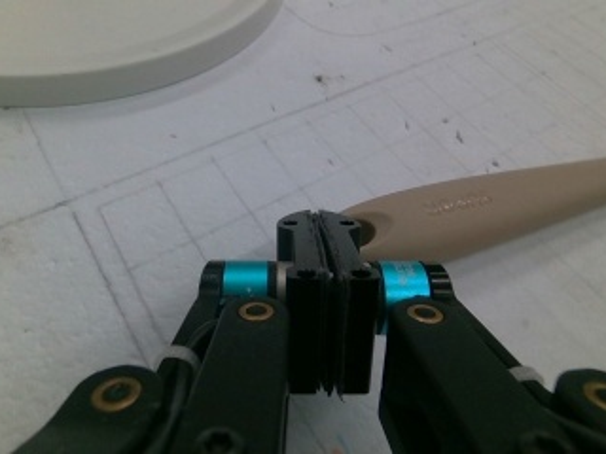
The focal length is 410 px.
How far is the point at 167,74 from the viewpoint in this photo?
153 mm

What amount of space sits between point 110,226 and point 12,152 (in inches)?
1.78

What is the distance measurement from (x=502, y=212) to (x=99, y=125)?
13.7cm

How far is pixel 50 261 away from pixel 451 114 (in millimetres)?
155

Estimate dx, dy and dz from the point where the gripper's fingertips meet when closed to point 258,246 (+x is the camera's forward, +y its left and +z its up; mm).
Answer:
(10, 15, 1)

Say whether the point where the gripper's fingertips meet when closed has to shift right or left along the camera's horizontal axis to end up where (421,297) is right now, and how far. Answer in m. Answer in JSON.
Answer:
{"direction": "right", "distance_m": 0.020}

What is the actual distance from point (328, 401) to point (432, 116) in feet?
0.395

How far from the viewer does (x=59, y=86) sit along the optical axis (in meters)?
0.137

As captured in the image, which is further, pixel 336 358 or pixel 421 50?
pixel 421 50

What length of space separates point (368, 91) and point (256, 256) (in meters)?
0.091

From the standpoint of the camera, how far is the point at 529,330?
0.407ft

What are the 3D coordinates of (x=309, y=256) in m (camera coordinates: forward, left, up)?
(0.084, -0.001, -0.006)

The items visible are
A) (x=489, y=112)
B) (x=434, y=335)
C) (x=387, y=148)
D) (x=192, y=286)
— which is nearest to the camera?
(x=434, y=335)

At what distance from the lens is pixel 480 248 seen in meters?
0.133

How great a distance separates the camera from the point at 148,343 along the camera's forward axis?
0.104 metres

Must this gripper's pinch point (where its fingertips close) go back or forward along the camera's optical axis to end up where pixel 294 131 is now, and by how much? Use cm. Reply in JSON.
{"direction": "forward", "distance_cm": 3.9}

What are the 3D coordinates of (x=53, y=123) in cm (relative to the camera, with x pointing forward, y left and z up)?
(13.6, 8.6, 3.6)

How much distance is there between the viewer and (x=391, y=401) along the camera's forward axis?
0.075 m

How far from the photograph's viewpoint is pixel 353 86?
172 millimetres

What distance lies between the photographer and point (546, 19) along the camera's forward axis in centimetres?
22.7

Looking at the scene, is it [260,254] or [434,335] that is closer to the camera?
[434,335]

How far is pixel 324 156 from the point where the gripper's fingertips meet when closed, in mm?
48

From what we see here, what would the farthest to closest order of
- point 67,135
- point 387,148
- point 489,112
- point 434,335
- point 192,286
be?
1. point 489,112
2. point 387,148
3. point 67,135
4. point 192,286
5. point 434,335

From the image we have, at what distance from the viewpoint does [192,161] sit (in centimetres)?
13.7

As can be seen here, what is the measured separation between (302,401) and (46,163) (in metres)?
0.108

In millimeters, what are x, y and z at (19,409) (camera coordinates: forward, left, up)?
(90, 66, -43)

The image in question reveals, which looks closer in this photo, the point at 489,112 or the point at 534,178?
the point at 534,178
